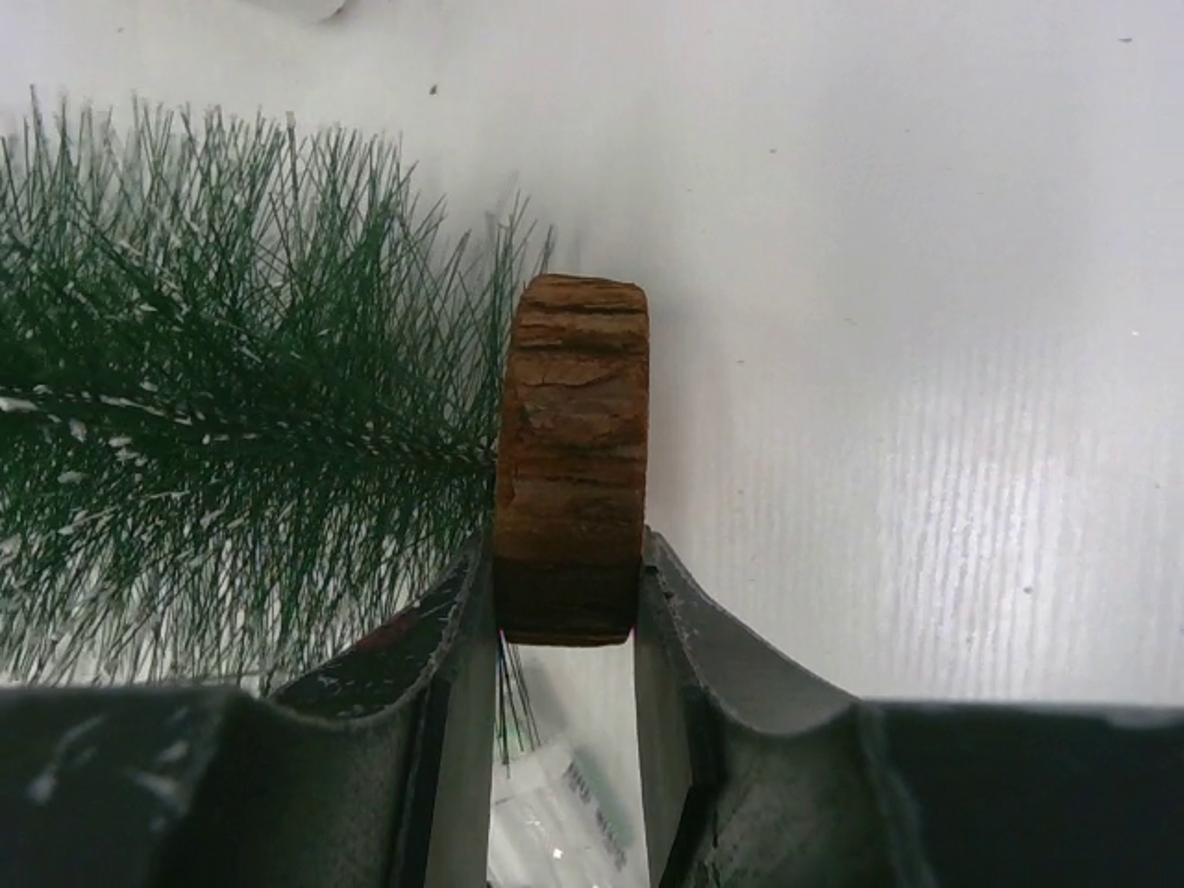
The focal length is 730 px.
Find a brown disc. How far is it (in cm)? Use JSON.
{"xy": [568, 518], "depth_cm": 12.1}
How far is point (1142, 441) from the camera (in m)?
0.174
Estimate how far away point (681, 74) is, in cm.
19.7
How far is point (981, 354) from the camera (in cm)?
18.2
